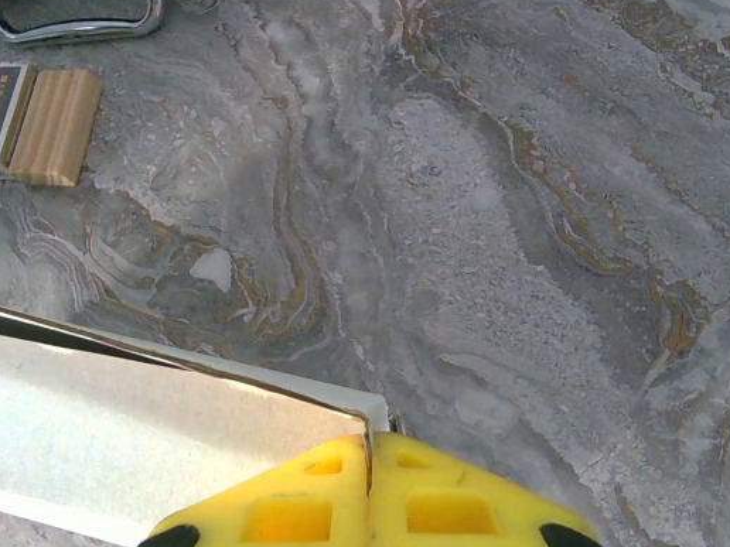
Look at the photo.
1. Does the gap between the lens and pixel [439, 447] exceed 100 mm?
yep
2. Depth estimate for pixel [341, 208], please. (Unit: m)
0.255 m, roughly.
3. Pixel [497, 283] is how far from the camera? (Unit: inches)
Pixel [497, 283] sits about 9.3 in away.
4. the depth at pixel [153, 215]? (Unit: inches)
Roughly 10.5 in.
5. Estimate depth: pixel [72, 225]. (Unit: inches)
Approximately 10.6 in.
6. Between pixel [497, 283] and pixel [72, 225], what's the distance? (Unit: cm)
About 20.5 cm.
